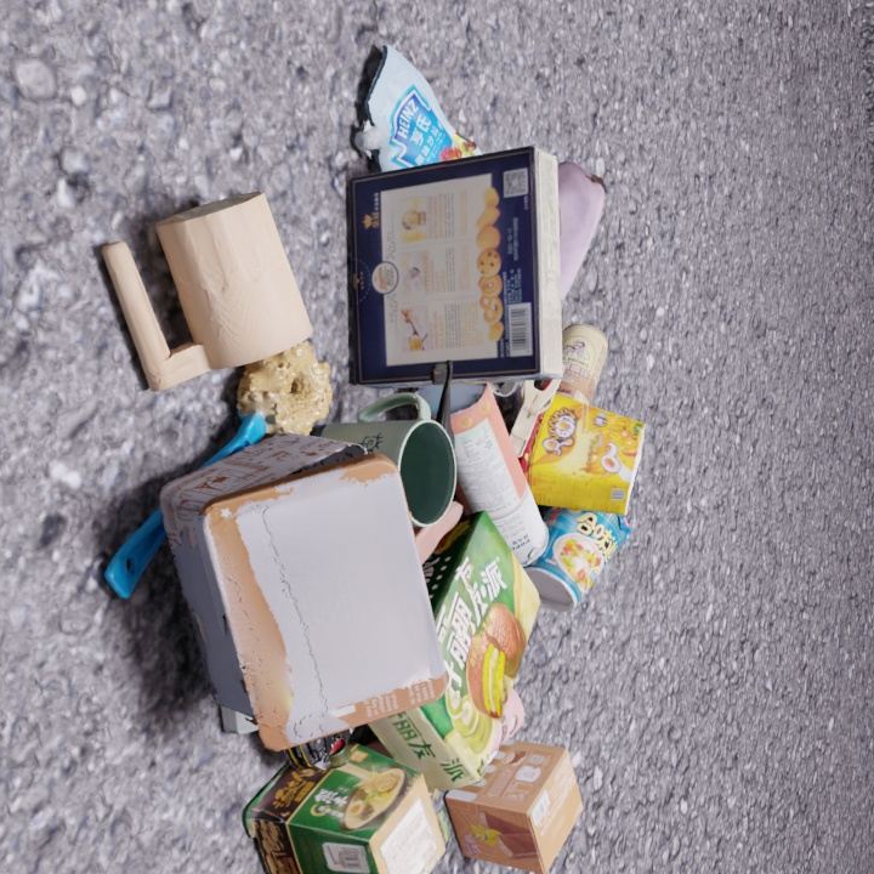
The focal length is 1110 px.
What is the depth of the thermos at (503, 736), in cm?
101.7
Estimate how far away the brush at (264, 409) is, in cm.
80.5
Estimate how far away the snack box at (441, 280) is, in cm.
92.1
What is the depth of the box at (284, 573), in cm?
74.9
